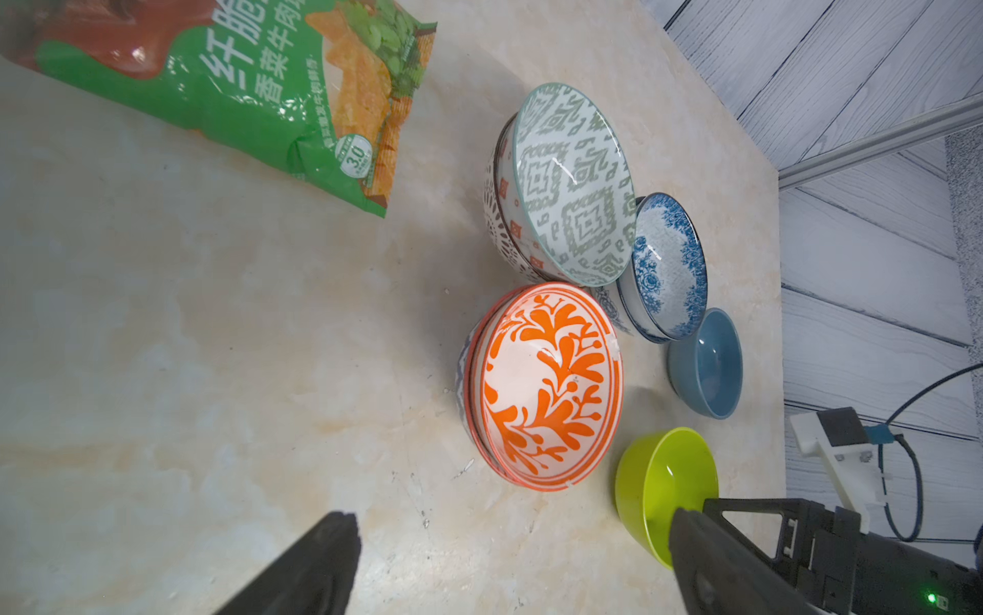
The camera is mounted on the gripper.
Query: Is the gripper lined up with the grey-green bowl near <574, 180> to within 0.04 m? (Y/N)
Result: N.
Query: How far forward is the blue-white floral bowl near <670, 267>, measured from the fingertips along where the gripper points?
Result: Something like 0.251 m.
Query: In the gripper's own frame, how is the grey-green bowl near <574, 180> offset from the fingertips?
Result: In the end effector's own frame, reaching the grey-green bowl near <574, 180> takes a move of 0.057 m to the right, 0.060 m up and 0.221 m forward.
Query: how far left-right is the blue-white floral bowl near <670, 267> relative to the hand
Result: Approximately 0.160 m to the right.
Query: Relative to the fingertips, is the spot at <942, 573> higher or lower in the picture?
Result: In the picture, the spot at <942, 573> appears lower than the fingertips.
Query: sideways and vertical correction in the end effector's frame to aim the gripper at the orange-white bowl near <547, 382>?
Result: The gripper should go 0.033 m to the right and 0.059 m down.
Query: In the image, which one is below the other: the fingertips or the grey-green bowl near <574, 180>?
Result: In the image, the fingertips are below the grey-green bowl near <574, 180>.
